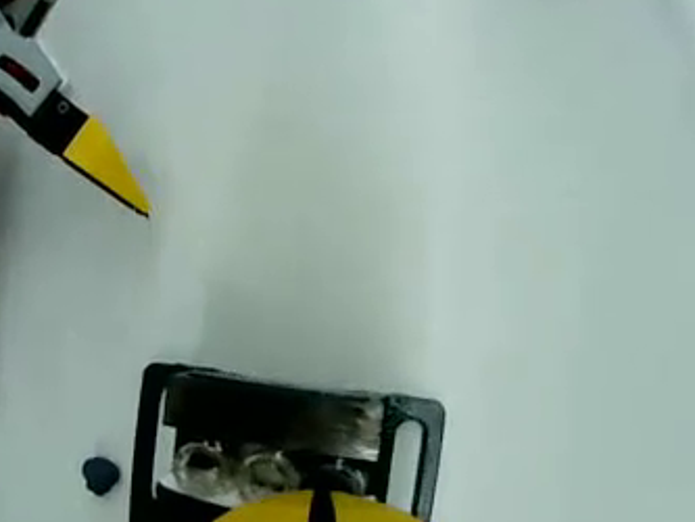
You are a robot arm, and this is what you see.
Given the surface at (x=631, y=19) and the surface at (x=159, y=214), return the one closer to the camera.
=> surface at (x=159, y=214)
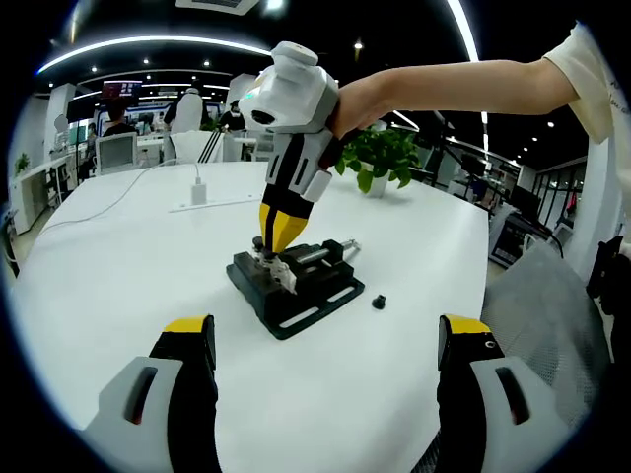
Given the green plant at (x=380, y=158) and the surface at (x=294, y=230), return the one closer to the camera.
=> surface at (x=294, y=230)
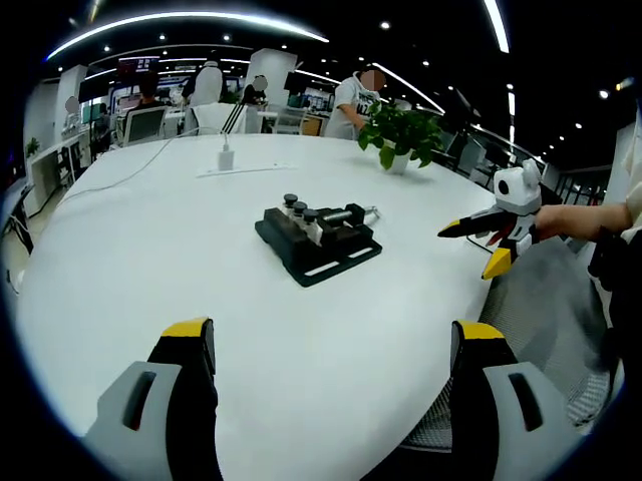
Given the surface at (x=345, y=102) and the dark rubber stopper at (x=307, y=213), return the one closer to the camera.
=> dark rubber stopper at (x=307, y=213)
